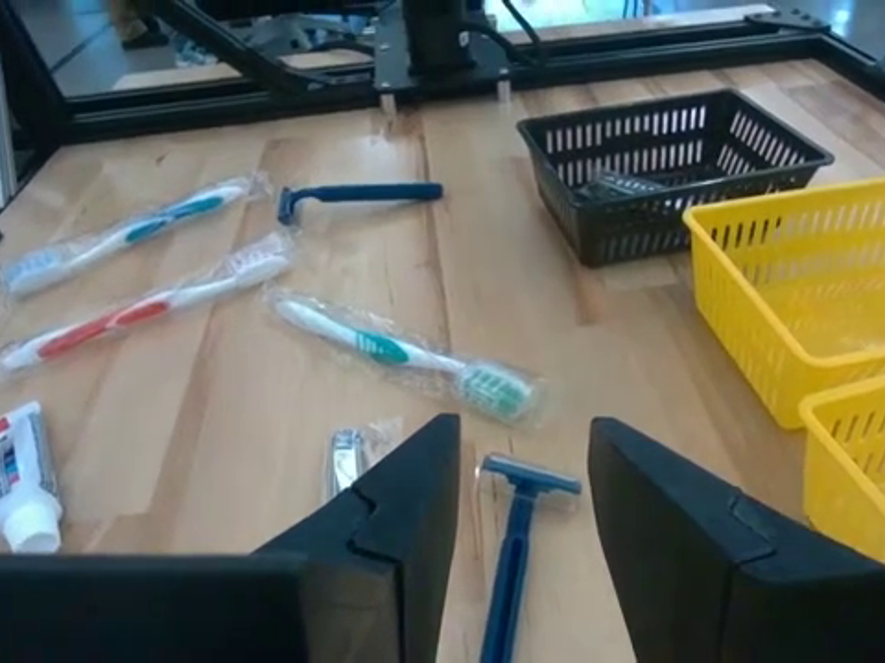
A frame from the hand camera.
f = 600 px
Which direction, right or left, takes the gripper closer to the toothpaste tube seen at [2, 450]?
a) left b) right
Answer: a
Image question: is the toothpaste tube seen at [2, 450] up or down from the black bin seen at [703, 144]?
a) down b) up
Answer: a
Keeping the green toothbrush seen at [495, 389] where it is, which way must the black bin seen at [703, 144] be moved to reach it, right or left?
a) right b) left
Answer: b
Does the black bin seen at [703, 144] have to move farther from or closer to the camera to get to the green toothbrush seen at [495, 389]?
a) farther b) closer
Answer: b
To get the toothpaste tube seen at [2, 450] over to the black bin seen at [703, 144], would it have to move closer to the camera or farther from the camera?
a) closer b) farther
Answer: b
